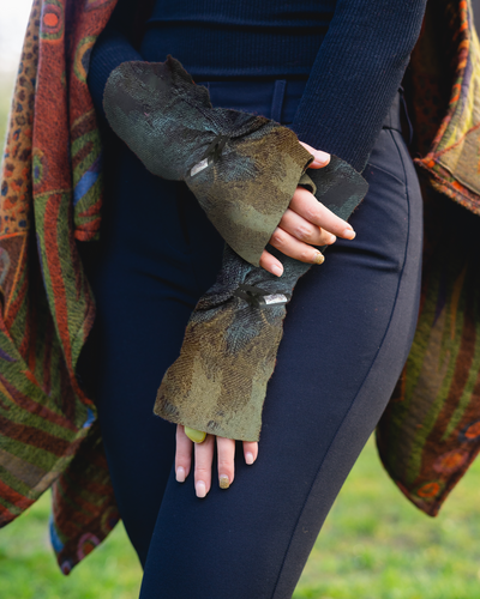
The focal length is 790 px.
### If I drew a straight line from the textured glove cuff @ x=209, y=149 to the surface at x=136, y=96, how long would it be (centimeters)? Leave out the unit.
10.9

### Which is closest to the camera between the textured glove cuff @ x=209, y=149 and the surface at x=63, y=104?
textured glove cuff @ x=209, y=149

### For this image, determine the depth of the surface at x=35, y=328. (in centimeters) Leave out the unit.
102.5

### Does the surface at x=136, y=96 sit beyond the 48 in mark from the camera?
no

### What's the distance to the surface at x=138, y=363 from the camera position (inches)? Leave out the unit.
37.2

